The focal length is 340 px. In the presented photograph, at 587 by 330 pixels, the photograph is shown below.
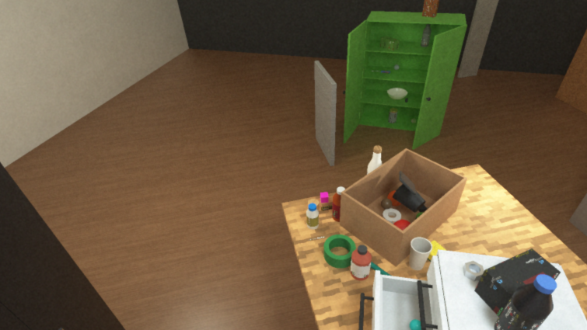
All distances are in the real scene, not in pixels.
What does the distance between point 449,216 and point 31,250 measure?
4.608 feet

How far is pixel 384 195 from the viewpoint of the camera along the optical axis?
1.43m

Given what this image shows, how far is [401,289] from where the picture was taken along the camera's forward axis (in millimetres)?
951

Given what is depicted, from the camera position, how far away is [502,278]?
27.42 inches

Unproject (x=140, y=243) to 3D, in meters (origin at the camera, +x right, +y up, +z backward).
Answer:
(-0.934, -0.480, -2.088)

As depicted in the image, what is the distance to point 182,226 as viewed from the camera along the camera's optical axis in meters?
2.18

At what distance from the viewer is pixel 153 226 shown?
2.19m

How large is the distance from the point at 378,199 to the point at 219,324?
98.1 centimetres

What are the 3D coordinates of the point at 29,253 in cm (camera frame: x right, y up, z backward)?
(-76.5, -25.7, -99.0)

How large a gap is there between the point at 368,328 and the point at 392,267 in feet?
0.77

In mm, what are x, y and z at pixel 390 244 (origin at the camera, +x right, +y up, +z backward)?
(319, -260, -1119)

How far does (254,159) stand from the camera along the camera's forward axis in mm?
2704

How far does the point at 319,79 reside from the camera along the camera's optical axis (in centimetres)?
245.4

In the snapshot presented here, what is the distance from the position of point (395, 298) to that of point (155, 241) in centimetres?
161.2

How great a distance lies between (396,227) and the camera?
1.07m

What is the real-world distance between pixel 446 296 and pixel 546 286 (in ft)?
0.73

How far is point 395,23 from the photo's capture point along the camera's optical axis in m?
2.67
